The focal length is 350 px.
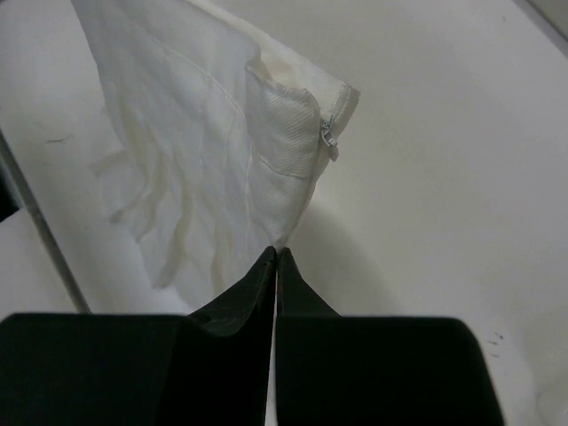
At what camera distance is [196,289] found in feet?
1.40

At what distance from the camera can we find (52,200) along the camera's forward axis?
0.48 meters

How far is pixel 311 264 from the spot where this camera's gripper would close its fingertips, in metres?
0.28

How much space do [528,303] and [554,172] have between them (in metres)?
0.16

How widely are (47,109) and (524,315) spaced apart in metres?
0.69

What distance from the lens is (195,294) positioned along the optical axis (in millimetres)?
427

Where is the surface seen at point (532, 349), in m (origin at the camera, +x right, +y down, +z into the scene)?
(0.273, 0.157, 0.389)

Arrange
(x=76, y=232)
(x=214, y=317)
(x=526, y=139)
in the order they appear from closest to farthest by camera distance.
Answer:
(x=214, y=317) → (x=526, y=139) → (x=76, y=232)

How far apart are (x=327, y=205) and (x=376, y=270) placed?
0.324 ft

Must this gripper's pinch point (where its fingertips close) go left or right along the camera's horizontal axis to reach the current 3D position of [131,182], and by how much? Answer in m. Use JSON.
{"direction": "left", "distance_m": 0.204}

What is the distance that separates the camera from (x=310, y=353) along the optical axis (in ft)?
0.10

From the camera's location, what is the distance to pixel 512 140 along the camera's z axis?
0.43 meters

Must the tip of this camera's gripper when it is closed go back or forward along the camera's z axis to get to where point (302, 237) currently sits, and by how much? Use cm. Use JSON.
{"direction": "forward", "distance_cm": 28.6}

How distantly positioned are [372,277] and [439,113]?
0.747ft

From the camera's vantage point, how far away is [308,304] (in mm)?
85

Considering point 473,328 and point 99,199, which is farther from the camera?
point 99,199

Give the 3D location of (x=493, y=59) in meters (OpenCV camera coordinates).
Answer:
(0.265, -0.198, 0.451)

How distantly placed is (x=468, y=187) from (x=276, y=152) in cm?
35.8

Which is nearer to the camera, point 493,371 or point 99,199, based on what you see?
point 493,371

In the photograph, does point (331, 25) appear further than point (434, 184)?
Yes

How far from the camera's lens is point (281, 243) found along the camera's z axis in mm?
161

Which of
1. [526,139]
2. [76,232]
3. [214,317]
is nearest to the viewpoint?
[214,317]

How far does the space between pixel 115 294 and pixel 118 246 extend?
0.203ft

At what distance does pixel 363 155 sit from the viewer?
446 millimetres

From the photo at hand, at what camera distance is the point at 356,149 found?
1.469 ft

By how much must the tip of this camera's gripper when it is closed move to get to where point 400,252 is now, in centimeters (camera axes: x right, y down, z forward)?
(13.7, 3.2, 27.2)

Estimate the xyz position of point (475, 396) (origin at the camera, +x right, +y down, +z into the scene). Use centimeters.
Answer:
(1.6, 1.6, 2.9)
